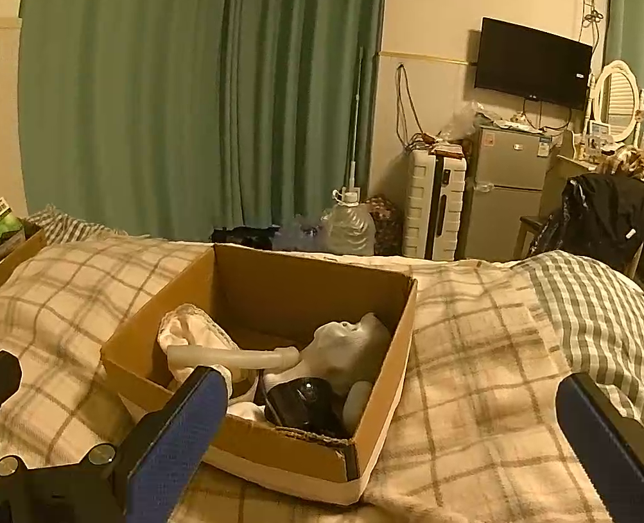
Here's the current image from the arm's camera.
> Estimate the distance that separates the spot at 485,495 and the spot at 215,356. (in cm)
~24.2 centimetres.
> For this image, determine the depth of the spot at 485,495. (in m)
~0.210 metres.
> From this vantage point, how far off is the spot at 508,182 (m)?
~1.845 metres.
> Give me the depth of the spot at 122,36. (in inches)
~44.6 inches.
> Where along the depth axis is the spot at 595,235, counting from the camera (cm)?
~115.5 centimetres.
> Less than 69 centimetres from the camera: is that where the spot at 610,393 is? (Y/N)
Y.
